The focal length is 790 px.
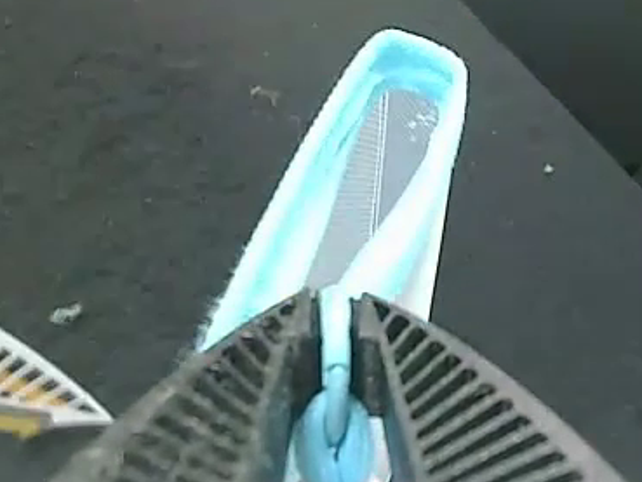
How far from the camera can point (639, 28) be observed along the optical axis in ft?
2.71

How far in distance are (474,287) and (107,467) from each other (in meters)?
0.35

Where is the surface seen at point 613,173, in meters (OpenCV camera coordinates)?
(0.194, -0.044, 0.508)

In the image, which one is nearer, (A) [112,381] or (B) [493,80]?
(A) [112,381]

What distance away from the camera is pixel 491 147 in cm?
49.0

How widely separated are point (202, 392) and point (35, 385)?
91mm

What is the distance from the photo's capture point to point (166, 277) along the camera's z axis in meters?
0.38

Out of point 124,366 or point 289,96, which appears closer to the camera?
point 124,366

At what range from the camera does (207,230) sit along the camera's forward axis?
1.319 feet

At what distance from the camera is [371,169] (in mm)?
173

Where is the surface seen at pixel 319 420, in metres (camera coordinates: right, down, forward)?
(0.000, 0.027, 0.123)

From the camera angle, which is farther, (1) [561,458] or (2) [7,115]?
(2) [7,115]

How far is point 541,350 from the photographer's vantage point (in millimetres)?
418

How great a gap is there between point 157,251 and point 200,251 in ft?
0.07

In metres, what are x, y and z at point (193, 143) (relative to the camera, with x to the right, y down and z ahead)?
(-0.068, -0.052, 0.428)

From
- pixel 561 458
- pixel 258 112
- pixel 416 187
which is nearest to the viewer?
pixel 561 458

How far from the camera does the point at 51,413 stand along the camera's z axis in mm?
180

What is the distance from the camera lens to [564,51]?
892mm

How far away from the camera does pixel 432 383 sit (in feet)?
0.35

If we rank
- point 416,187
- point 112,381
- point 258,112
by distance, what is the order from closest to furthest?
point 416,187 → point 112,381 → point 258,112

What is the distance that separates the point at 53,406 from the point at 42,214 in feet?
0.72
